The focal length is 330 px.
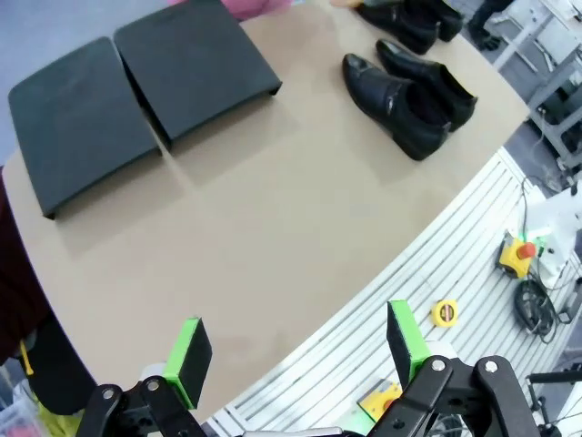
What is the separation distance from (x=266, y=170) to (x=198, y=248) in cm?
17.2

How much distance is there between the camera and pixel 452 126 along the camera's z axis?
0.619 m

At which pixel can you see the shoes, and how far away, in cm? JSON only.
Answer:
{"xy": [391, 91], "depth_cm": 54.6}

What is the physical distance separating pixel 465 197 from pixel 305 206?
486 millimetres

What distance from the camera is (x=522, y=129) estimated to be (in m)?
2.020

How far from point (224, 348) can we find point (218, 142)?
1.100ft

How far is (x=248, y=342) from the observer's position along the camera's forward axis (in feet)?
1.504

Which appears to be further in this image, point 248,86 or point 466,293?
point 466,293

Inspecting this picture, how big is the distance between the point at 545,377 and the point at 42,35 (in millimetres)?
2884

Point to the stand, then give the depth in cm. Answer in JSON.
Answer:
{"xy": [85, 114], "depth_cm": 42.7}

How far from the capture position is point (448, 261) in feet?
2.332

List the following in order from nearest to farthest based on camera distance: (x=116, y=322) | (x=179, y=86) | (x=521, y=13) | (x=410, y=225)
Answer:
(x=116, y=322) < (x=179, y=86) < (x=410, y=225) < (x=521, y=13)

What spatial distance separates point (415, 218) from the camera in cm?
56.9

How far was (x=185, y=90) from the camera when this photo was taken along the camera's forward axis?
0.483 metres

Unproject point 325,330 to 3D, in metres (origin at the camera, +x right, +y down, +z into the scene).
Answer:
(0.062, 0.206, 0.623)

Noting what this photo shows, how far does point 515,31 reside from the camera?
2.667m

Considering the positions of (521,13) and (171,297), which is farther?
(521,13)

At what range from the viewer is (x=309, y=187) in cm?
55.2

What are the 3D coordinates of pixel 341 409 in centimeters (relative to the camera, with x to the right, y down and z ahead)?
(9.4, 36.2, 57.6)
